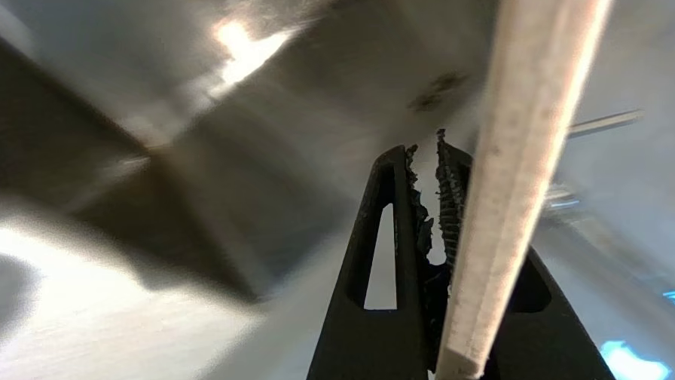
Prompt: The surface at [154, 336] and the surface at [105, 4]: distance in m? Number only.
Response: 0.244

Prompt: How far back from the lens is the surface at [285, 278] in m? Number only.
Response: 0.432

Prompt: From where this photo was taken, how far away is the surface at [154, 336] in m? Number only.
Response: 0.329

Prompt: Depth of the surface at [105, 4] from the viewer in m? Number only.
Response: 0.374

Prompt: Quick one: depth of the surface at [631, 165] in m? Number only.
Response: 0.483

Prompt: Is the surface at [291, 212] more distant from the camera than 0.3 meters? True or false?
Response: true

Prompt: Does the surface at [294, 190] sit beyond the 0.7 meters mark from the camera? True or false?
Response: false

